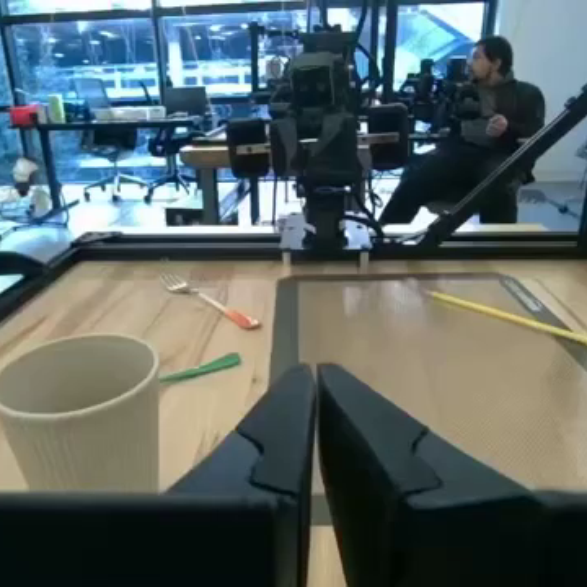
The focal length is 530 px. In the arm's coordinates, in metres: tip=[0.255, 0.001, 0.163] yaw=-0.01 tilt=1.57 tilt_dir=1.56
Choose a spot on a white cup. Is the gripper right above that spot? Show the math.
White cup: pixel (62, 445)
Going straight down, the gripper lands: below the image
Gap right in the image ≈ -0.111 m
Gap up in the image ≈ 0.107 m
Image right, in the arm's axes = (cos(yaw), sin(yaw)) = (cos(-0.01), sin(-0.01)) = (1.000, -0.010)
Image up, in the arm's axes = (-sin(yaw), cos(yaw)) = (0.010, 1.000)
Move = gap right * image right + gap up * image up = -0.111 * (1.000, -0.010) + 0.107 * (0.010, 1.000) = (-0.110, 0.108) m
New position = tip + move = (0.255, 0.001) + (-0.110, 0.108) = (0.145, 0.109) m
Length of the move = sqrt((-0.110)^2 + 0.108^2) = 0.154 m
Lined up (within 0.02 m)? 0.154 >= 0.02, so no
